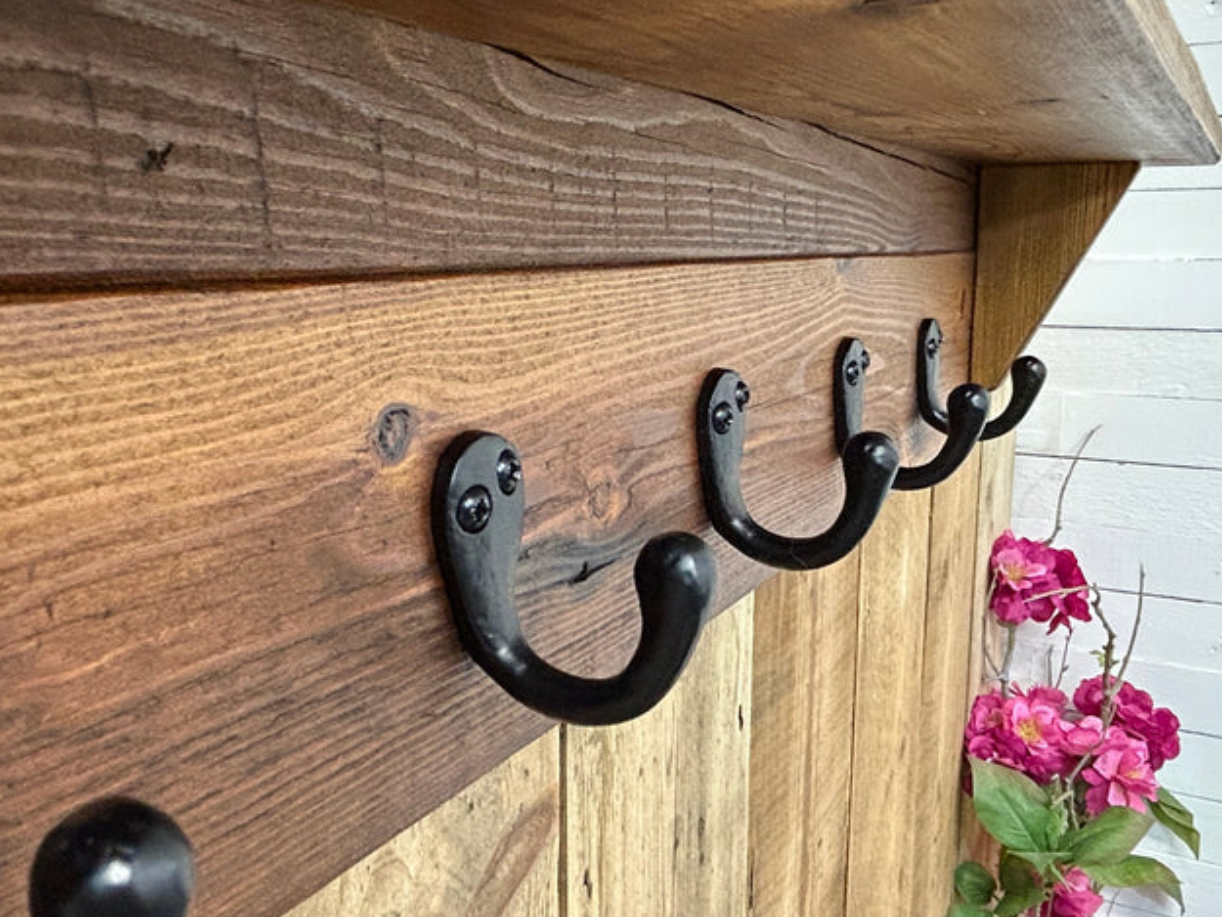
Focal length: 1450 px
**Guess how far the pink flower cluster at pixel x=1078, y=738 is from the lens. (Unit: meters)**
It's roughly 0.666 meters from the lens.

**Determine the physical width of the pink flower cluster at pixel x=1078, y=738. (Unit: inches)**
Maybe 3.9 inches.

